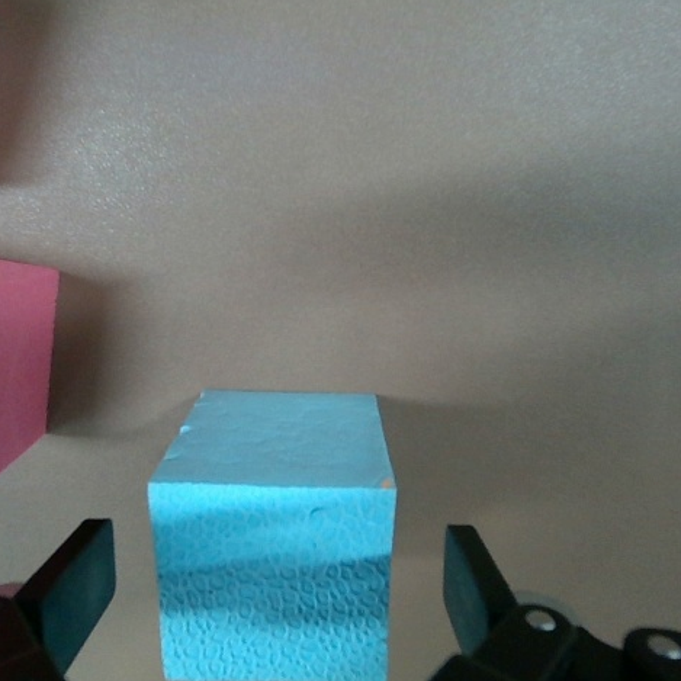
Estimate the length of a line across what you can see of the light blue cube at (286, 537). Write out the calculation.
Physical size ≈ 5.6 cm
Endpoints: (154, 537), (392, 537)
Size in pixels = 392 - 154 = 238 px
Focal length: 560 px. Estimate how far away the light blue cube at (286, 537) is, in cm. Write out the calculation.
Distance from the camera = focal length × physical size / size in pixels = 560 × 5.6 / 238 = 13.2 cm
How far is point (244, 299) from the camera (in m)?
0.18
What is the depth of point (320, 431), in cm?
16.0
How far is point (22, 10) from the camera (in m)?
0.16
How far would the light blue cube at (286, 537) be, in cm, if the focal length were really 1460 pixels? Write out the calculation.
Distance from the camera = focal length × physical size / size in pixels = 1460 × 5.6 / 238 = 34.4 cm
